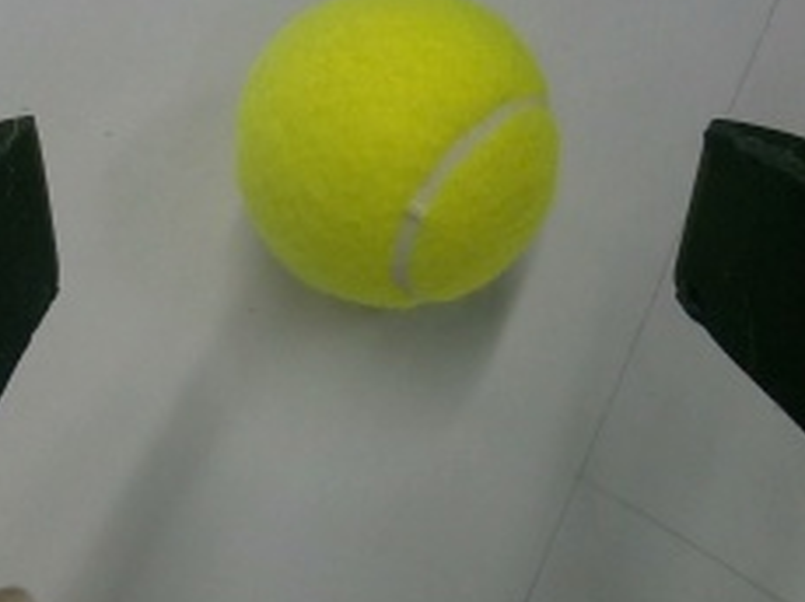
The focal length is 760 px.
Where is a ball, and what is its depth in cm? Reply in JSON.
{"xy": [400, 148], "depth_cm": 12.8}
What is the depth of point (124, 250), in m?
0.180
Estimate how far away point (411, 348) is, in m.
0.178
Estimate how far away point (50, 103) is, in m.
0.193
